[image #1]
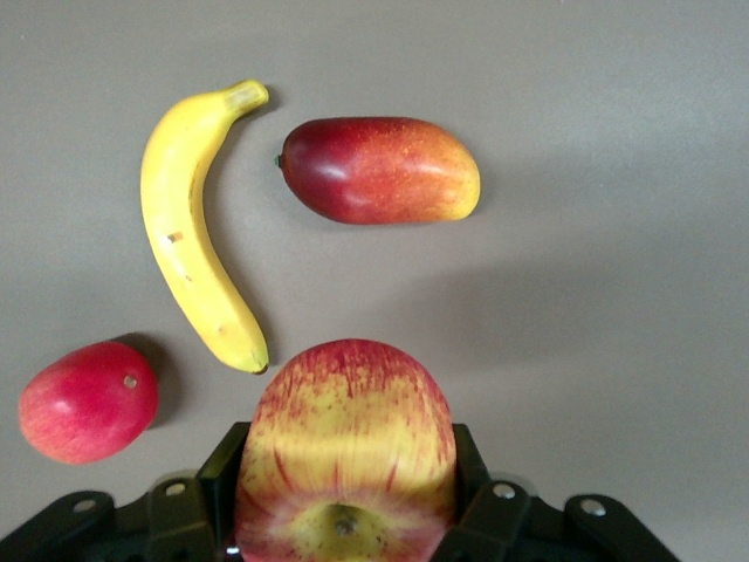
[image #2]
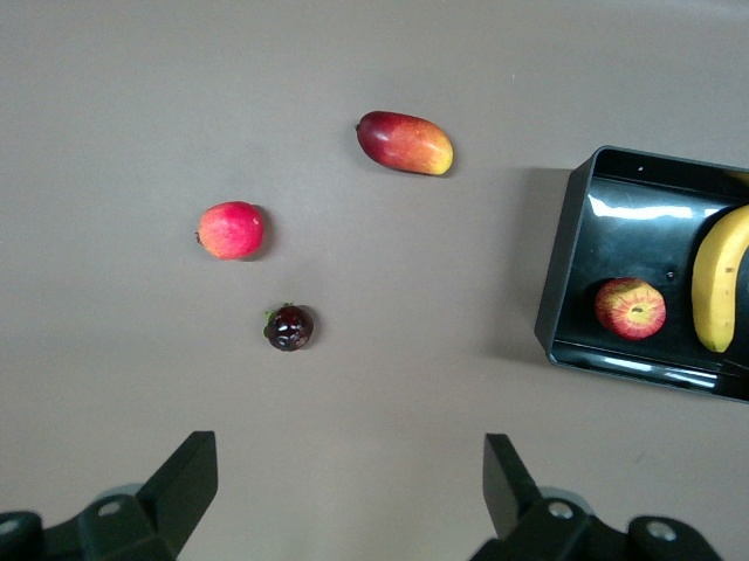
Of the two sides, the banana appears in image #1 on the left.
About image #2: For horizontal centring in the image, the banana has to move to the left.
